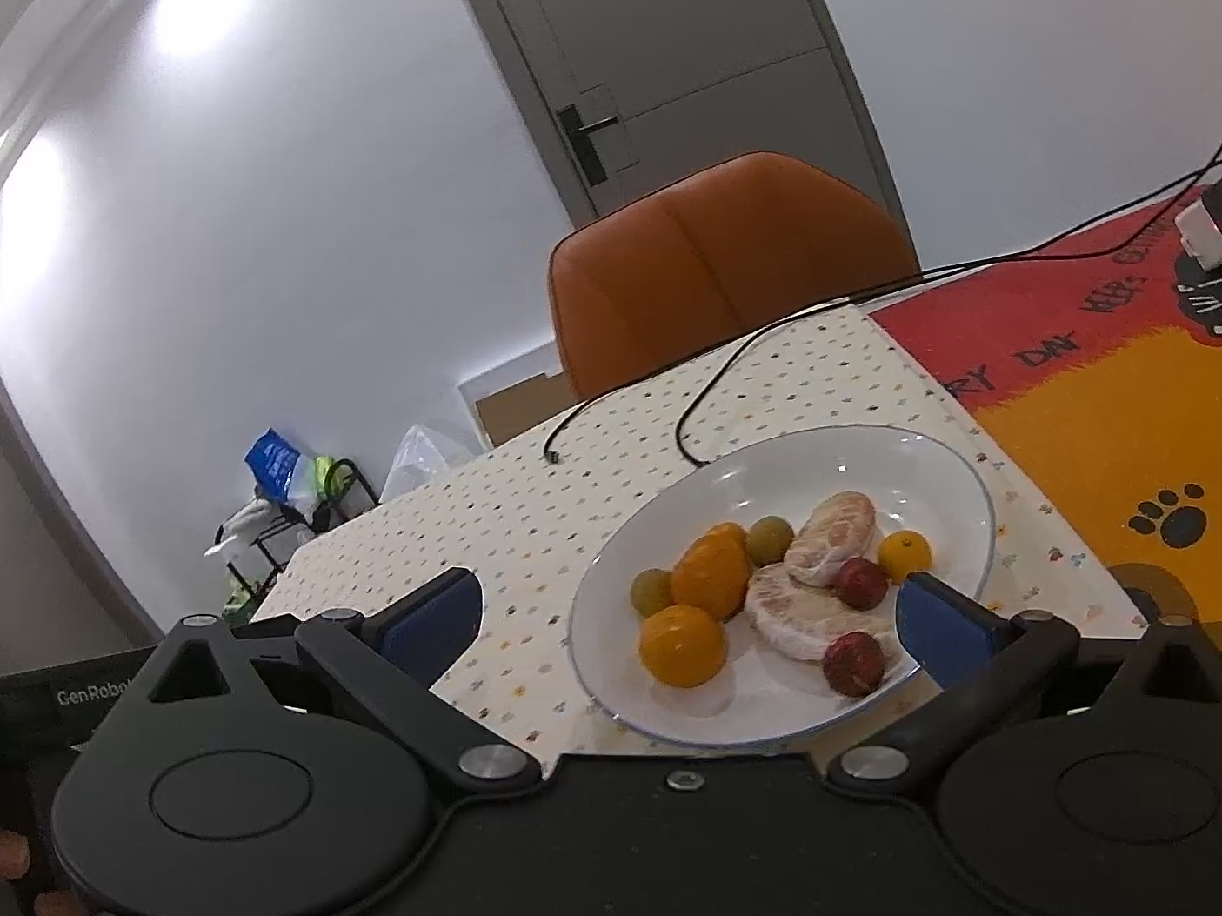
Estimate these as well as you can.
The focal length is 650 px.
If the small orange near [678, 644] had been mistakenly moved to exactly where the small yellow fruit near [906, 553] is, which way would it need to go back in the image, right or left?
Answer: Left.
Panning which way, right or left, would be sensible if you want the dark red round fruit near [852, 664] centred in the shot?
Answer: Right.
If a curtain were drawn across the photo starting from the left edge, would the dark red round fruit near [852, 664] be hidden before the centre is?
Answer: No.
